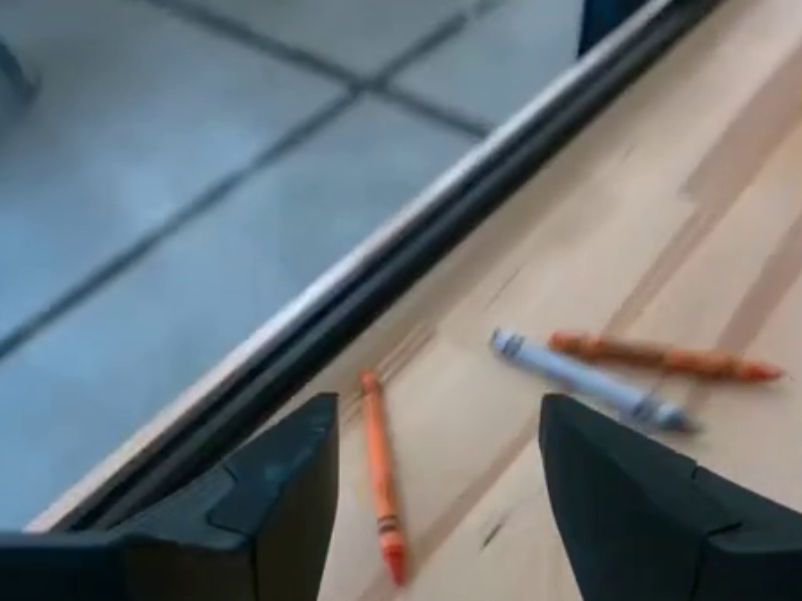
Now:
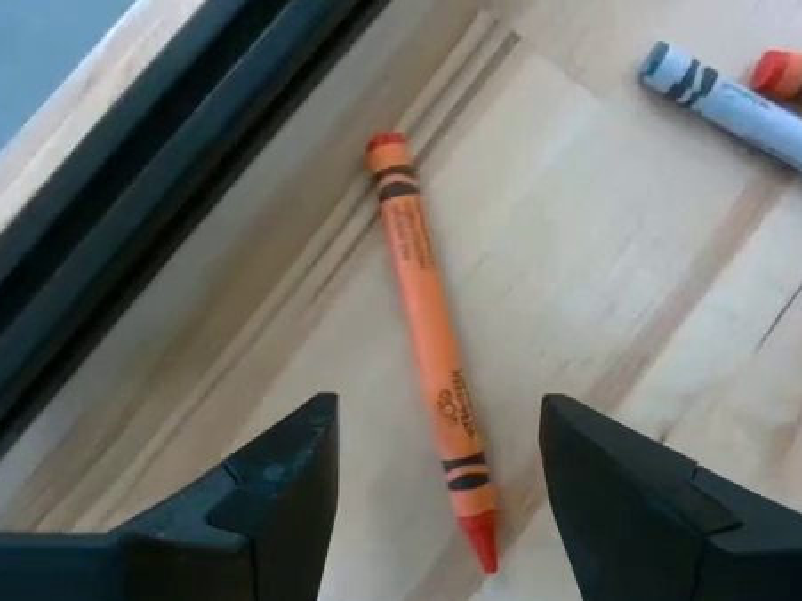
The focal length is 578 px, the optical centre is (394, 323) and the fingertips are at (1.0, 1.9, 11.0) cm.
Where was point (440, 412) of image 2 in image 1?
[378, 492]
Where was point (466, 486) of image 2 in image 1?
[389, 530]
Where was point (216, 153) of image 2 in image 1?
[292, 374]
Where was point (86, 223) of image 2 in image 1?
[232, 395]
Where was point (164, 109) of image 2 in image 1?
[273, 355]
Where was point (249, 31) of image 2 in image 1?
[316, 322]
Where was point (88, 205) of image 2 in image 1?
[234, 389]
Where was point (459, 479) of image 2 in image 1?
[385, 527]
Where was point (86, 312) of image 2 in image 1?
[222, 437]
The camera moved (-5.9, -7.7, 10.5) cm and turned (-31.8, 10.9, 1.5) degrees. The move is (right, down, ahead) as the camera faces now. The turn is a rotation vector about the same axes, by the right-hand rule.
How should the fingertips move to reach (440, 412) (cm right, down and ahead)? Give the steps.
Same point in image 1: (378, 492)
Lens distortion: small
Corrected for the turn = (378, 492) rotated by (31.8, -10.9, -1.5) degrees = (264, 164)
Parallax in y = 164 - 412 = -248 px
Pixels from centre = 164 - 323 = -159 px
Depth = (focal length · move down - pixels from centre · move ahead) / parallax = (578 · (-7.7) - (-159) · 10.5) / (-248) = (-4450.6 - (-1669.5)) / (-248) = -2781.1 / (-248) = 11.2 cm
Right of the camera = (x - centre x) · depth / focal length = (440 - 394) · 11.2 / 578 = 0.9 cm
Down from the camera = (y - centre y) · depth / focal length = (412 - 323) · 11.2 / 578 = 1.7 cm
Offset = (right, down, depth) - fingertips = (0.9, 1.7, 11.2) - (1.0, 1.9, 11.0) = (-0.1, -0.2, 0.2) cm
Would the fingertips close on that exact spot? yes
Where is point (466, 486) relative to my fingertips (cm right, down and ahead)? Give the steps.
Same point in image 1: (389, 530)
Lens distortion: small
Corrected for the turn = (389, 530) rotated by (31.8, -10.9, -1.5) degrees = (278, 200)
Parallax in y = 200 - 486 = -286 px
Pixels from centre = 200 - 323 = -123 px
Depth = (focal length · move down - pixels from centre · move ahead) / parallax = (578 · (-7.7) - (-123) · 10.5) / (-286) = (-4450.6 - (-1291.5)) / (-286) = -3159.1 / (-286) = 11.0 cm
Right of the camera = (x - centre x) · depth / focal length = (466 - 394) · 11.0 / 578 = 1.4 cm
Down from the camera = (y - centre y) · depth / focal length = (486 - 323) · 11.0 / 578 = 3.1 cm
Offset = (right, down, depth) - fingertips = (1.4, 3.1, 11.0) - (1.0, 1.9, 11.0) = (0.4, 1.2, 0.0) cm
Would the fingertips close on that exact spot? maybe
